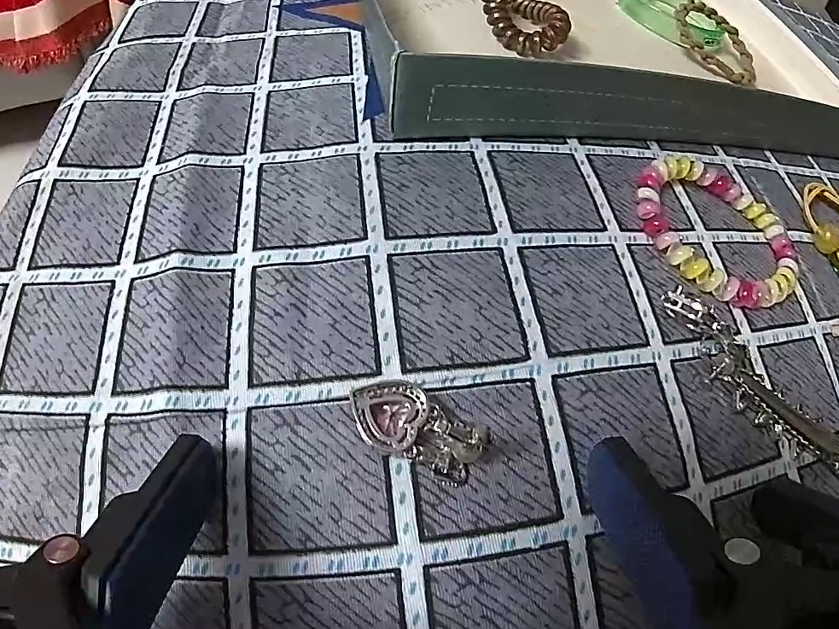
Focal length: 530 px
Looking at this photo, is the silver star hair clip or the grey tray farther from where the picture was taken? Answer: grey tray
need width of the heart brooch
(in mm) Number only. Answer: 16
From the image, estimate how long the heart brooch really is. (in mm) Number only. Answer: 34
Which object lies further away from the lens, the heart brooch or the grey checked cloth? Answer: grey checked cloth
